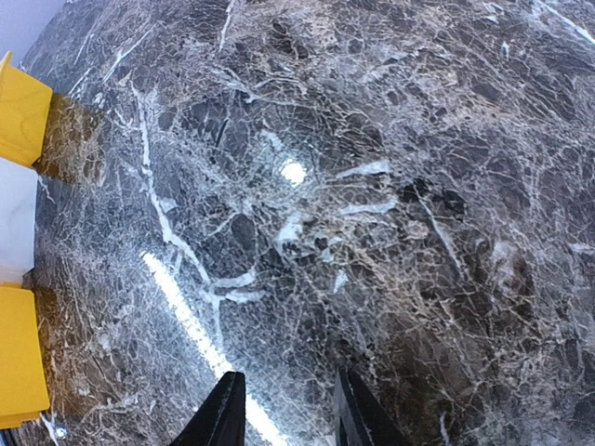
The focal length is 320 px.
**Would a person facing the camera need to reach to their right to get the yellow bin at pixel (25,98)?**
Yes.

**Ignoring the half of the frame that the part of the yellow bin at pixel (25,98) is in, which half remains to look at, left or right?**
Right.

